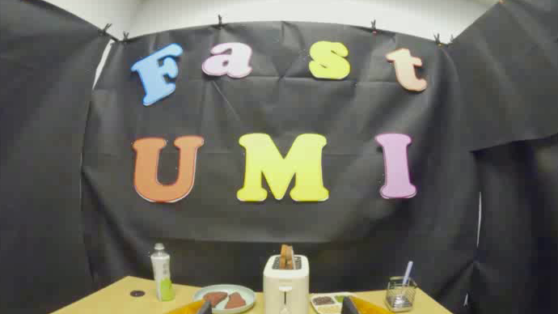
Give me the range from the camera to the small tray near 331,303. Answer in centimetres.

65.2

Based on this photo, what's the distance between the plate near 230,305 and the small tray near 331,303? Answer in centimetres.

30.3

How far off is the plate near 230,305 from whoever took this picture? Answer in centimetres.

62.3

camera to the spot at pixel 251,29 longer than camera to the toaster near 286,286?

Yep

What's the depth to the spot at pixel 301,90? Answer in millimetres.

1060

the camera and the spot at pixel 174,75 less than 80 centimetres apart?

Nope

